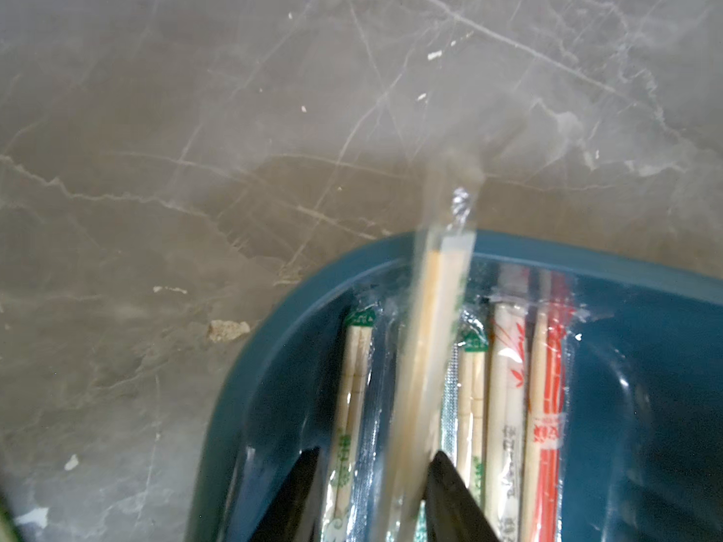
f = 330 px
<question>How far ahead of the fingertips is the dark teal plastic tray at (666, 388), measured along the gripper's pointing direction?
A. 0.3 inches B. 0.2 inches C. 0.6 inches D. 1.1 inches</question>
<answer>D</answer>
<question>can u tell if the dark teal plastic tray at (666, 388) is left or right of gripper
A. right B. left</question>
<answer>A</answer>
